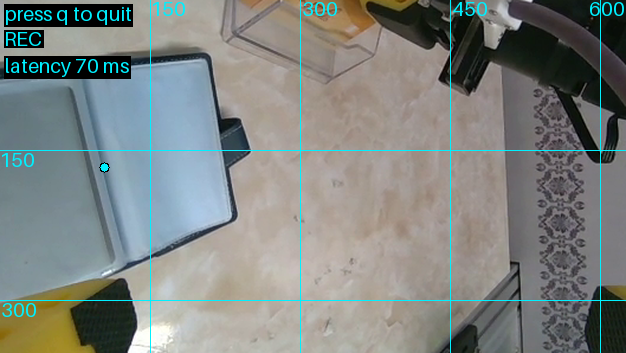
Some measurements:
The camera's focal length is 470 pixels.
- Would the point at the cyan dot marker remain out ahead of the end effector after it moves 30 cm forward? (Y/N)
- N
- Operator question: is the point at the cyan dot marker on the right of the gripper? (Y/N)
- N
